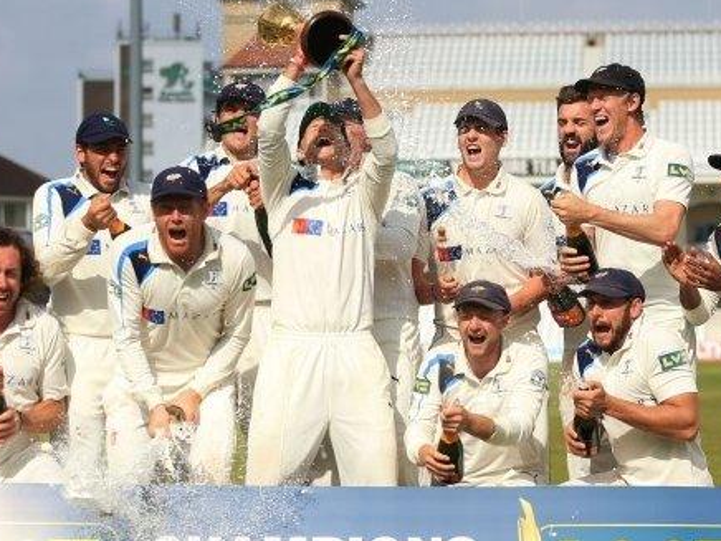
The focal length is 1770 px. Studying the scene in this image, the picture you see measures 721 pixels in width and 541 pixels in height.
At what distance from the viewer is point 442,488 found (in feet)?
22.4

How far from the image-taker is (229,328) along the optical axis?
8.58 m

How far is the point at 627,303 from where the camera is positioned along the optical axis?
8161 millimetres

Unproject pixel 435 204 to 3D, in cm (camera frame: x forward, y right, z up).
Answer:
(906, 39, 34)

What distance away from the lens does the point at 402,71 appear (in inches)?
363

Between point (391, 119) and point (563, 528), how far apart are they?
2.41 metres

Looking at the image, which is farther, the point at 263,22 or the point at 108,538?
the point at 263,22

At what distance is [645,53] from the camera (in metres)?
74.7

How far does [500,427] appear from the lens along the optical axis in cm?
779

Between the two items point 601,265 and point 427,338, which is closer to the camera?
point 601,265

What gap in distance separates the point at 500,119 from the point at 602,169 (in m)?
0.61

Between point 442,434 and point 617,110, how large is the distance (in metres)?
2.09

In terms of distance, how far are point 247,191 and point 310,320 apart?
0.86 m

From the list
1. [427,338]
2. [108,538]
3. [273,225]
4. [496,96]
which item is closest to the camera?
[108,538]

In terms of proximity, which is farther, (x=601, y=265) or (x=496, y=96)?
(x=496, y=96)

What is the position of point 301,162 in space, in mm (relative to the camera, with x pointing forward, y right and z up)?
(8264, -275, 503)

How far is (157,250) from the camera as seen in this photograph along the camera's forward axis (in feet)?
27.5

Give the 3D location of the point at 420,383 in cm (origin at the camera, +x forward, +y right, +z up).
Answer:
(808, 28, -51)

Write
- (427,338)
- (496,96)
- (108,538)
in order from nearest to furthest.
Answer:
(108,538), (427,338), (496,96)

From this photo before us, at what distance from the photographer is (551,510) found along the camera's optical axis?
6818 mm

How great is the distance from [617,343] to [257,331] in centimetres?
205

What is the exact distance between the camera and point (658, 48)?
7525 cm

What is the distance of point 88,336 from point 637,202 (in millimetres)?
2882
